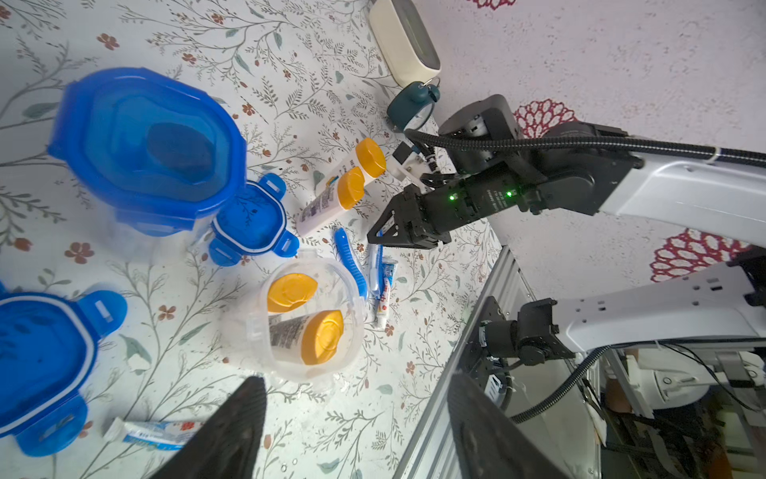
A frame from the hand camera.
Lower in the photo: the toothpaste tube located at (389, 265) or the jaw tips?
The jaw tips are lower in the photo.
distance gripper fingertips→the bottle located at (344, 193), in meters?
The fingertips are 0.201 meters from the bottle located at (344, 193).
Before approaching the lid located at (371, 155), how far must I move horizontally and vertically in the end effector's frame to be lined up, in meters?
The in-plane displacement from the gripper axis to the lid located at (371, 155) amounts to 0.007 meters to the right and 0.028 meters up.
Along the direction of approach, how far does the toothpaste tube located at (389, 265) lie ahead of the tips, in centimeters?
28.9 centimeters along the approach axis.
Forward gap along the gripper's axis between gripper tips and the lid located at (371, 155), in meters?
About 0.249 meters, forward only.
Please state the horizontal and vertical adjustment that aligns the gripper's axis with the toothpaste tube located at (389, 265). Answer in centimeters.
Aligning the claw with the toothpaste tube located at (389, 265) in the gripper's frame takes 3.8 centimeters to the right and 13.5 centimeters down.
